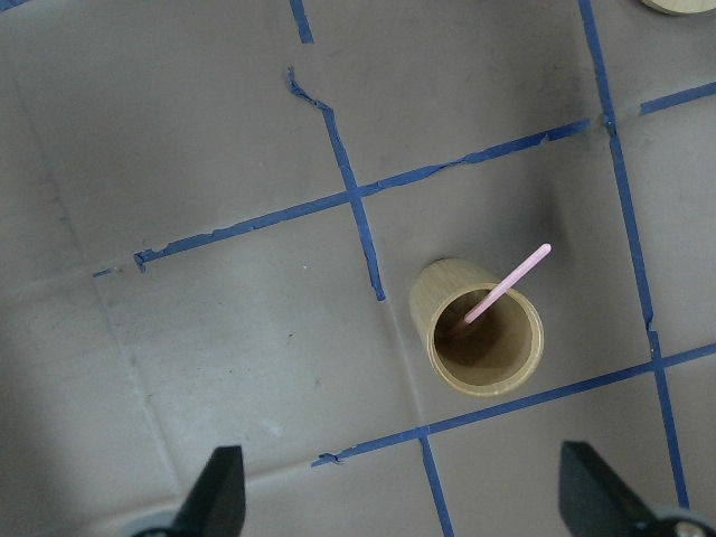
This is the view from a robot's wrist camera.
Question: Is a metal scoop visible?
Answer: No.

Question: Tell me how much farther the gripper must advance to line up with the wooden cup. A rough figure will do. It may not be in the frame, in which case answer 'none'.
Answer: 288mm.

